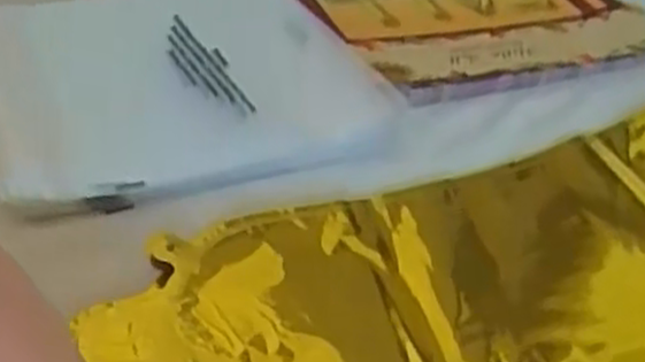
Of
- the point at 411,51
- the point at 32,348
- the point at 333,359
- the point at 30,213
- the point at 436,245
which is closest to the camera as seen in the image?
the point at 32,348

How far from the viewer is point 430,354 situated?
0.421 metres

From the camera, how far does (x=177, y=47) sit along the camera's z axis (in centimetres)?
55.2

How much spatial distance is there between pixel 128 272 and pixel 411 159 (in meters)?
0.167

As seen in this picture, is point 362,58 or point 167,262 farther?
point 362,58

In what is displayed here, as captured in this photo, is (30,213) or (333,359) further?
(30,213)

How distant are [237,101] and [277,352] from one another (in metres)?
0.187

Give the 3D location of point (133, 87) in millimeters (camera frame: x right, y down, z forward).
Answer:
(-113, -56, 542)

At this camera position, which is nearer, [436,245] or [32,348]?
[32,348]

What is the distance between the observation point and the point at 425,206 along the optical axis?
0.469 meters

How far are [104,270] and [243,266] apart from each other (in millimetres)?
66

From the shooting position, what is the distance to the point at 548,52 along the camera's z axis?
0.608m

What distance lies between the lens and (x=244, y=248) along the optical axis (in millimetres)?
419

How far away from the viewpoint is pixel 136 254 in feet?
1.344

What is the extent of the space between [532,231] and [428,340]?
94 millimetres

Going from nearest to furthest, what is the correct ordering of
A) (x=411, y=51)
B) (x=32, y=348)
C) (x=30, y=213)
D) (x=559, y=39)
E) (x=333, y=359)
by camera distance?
(x=32, y=348)
(x=333, y=359)
(x=30, y=213)
(x=411, y=51)
(x=559, y=39)

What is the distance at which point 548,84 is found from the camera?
59.0 centimetres

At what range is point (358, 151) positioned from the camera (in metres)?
0.486

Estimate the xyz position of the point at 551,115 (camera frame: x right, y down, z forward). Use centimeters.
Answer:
(14.1, -4.1, 58.2)

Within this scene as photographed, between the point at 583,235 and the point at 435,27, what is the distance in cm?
20.4

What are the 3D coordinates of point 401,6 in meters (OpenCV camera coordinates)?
(0.055, -0.121, 0.642)

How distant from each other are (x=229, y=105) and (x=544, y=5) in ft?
0.834

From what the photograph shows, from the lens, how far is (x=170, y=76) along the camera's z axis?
0.527m
